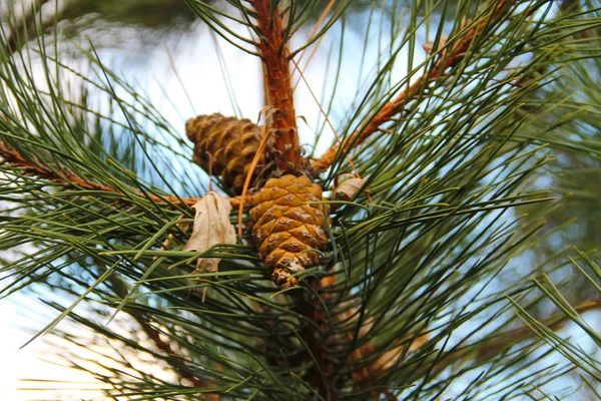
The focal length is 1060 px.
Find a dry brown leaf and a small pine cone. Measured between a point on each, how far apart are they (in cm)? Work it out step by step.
Dry brown leaf: at (210, 229), depth: about 48.6 cm
Small pine cone: at (288, 227), depth: about 49.5 cm
Gap across the image: about 3.6 cm
Depth gap = 49.5 - 48.6 = 0.9 cm
Straight-line distance = sqrt(gap across the image^2 + depth gap^2) = sqrt(3.6^2 + 0.9^2) = 3.7 cm
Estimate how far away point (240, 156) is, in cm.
56.9
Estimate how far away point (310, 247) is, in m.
0.492
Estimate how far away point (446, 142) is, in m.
0.517
